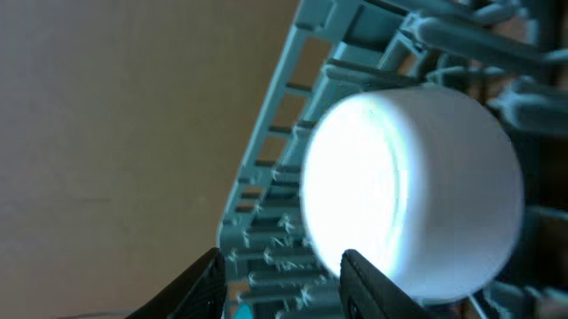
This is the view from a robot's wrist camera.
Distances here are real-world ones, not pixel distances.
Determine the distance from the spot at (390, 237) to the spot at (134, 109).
Approximately 32.4 centimeters.
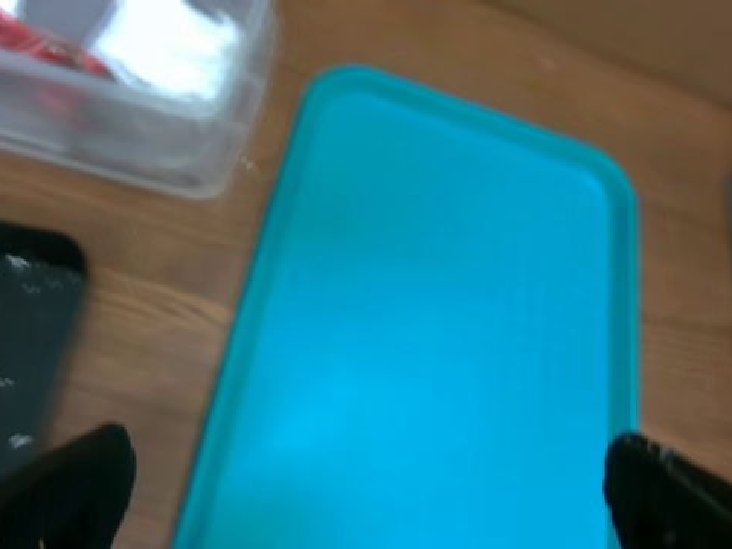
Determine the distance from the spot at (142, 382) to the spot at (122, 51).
Approximately 22.5 centimeters.
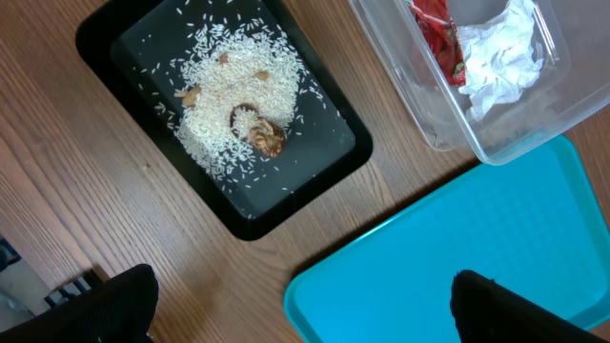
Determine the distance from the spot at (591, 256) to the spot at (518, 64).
Approximately 30.2 centimeters.
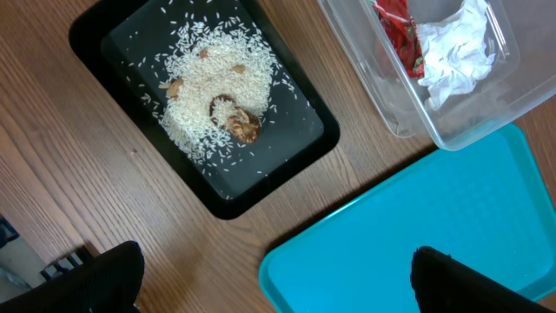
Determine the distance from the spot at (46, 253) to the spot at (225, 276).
Approximately 23.8 centimeters.
